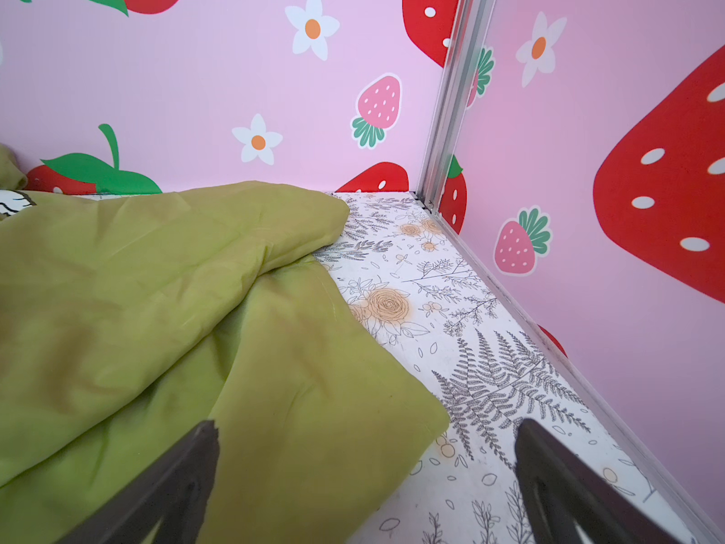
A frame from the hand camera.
real distance the point at (235, 501) to the point at (352, 160): 41.6 cm.
the point at (645, 76) distance to camera: 23.6 cm.
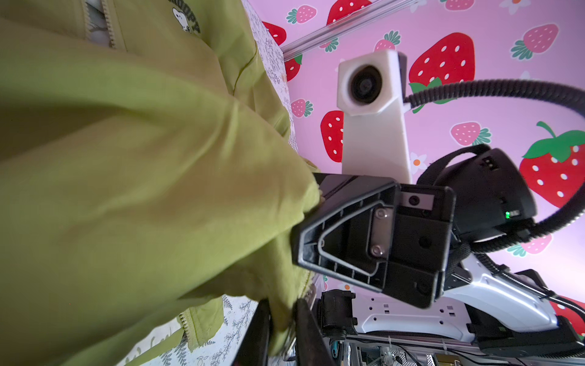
real distance the point at (491, 131) to the point at (386, 140): 69.6 cm.
the point at (255, 300) distance to camera: 8.8 cm.
